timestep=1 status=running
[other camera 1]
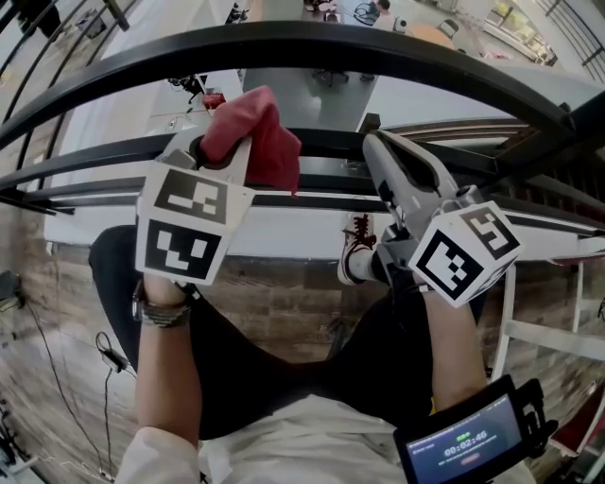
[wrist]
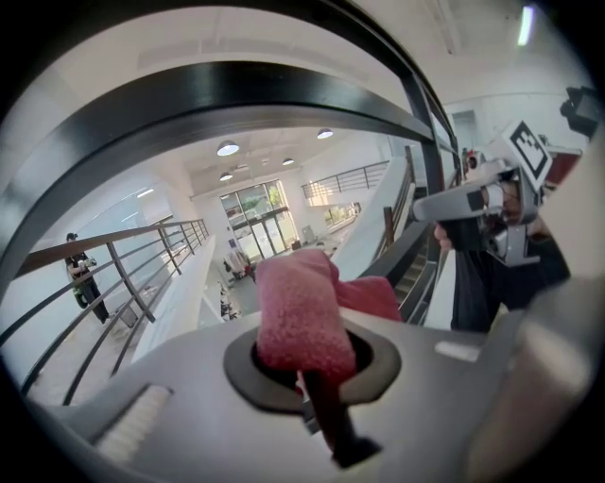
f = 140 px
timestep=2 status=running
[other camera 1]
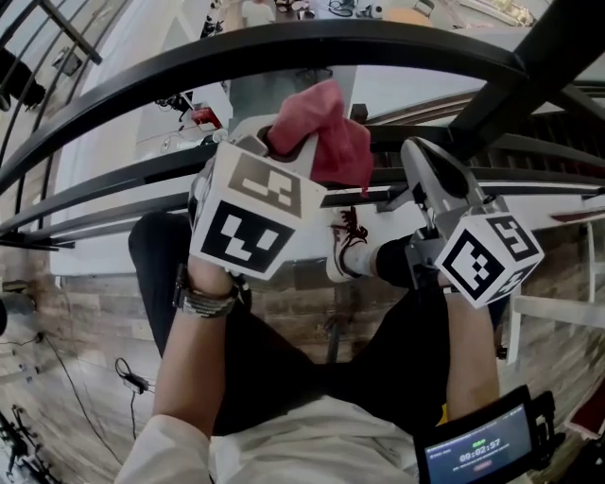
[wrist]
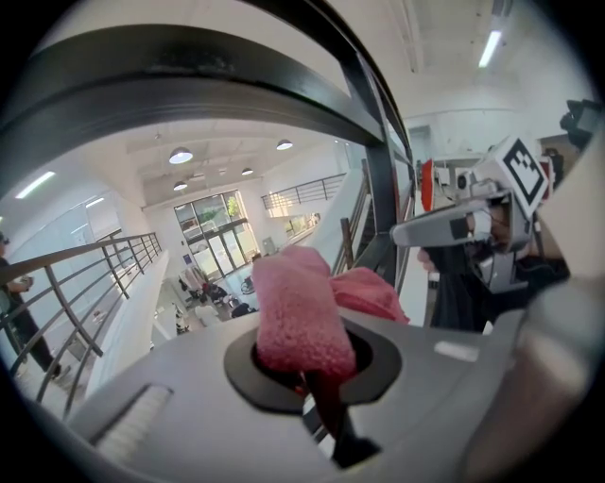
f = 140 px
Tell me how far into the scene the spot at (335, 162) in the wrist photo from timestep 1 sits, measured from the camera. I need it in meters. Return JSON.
{"answer_m": 5.60}
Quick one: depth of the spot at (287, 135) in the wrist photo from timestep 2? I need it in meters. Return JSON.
{"answer_m": 4.56}
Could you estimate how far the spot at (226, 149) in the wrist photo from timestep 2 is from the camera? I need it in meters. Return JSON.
{"answer_m": 4.59}
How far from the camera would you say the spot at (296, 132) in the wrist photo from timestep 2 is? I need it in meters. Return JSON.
{"answer_m": 4.42}
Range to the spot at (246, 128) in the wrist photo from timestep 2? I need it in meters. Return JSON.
{"answer_m": 3.80}
